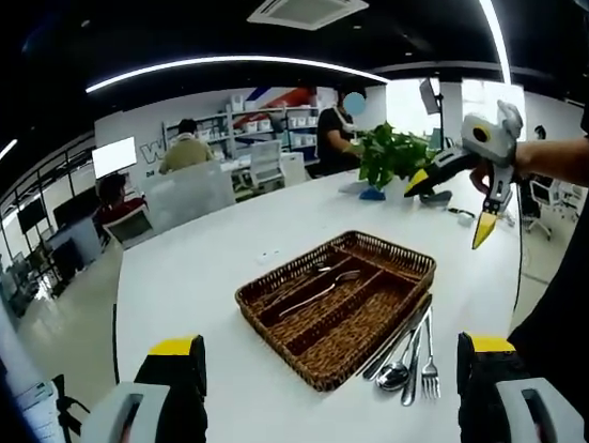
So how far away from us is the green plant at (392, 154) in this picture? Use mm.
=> 745 mm
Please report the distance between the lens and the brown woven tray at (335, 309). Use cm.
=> 34.5 cm
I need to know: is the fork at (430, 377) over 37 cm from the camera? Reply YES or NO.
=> NO
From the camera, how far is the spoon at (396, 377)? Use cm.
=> 22.4 cm
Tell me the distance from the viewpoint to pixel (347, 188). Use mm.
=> 1089 mm
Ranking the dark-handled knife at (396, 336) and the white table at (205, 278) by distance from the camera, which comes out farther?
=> the white table
